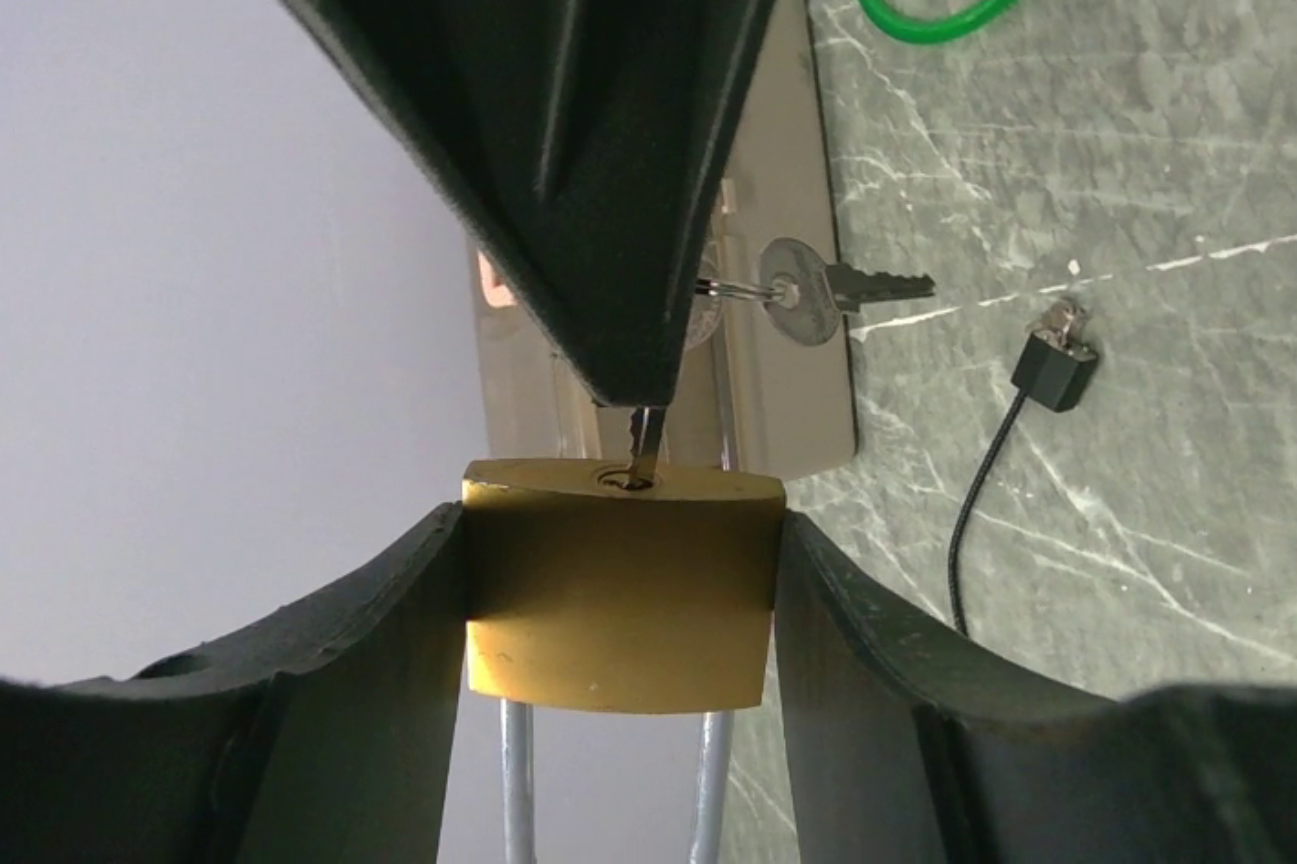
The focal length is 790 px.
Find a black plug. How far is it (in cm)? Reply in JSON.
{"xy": [1056, 362], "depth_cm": 39.4}
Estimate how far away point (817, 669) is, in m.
0.101
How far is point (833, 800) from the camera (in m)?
0.092
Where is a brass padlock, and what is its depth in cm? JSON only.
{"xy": [620, 616], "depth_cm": 14.1}
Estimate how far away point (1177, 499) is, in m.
0.368
